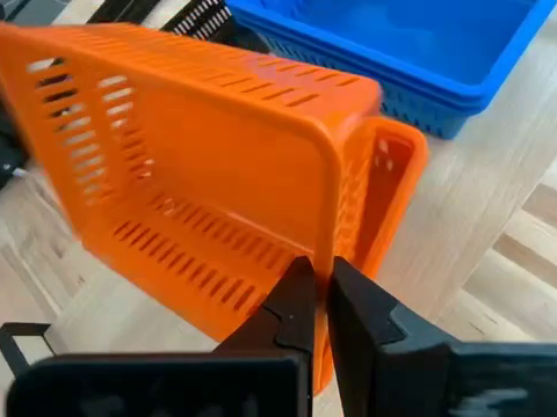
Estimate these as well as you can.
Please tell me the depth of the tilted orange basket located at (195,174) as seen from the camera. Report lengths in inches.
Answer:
7.4in
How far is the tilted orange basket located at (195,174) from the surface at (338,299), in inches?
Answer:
5.0in
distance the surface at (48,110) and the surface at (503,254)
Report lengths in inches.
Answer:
13.4in
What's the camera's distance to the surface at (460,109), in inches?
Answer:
6.4in
